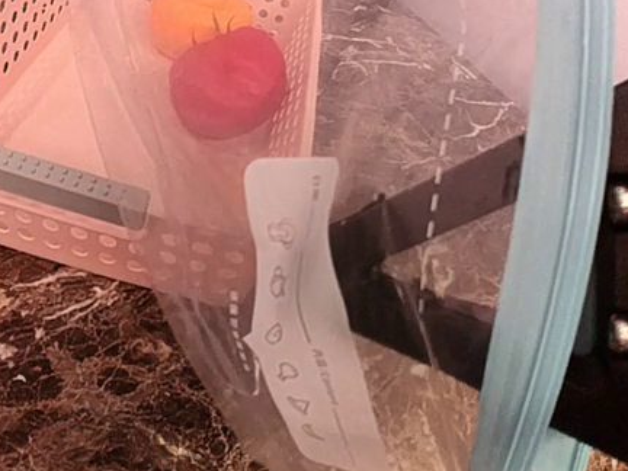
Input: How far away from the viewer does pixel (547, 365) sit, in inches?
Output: Estimated at 2.4 in.
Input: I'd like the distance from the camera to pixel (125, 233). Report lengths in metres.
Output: Pixel (125, 233) sits about 0.210 m away.
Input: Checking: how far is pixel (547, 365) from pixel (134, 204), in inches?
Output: Straight line: 6.3 in.
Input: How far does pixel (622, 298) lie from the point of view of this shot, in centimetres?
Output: I'd say 6.6 cm.
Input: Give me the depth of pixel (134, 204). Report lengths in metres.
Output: Somewhere near 0.183 m.
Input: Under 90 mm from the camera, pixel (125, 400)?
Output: No
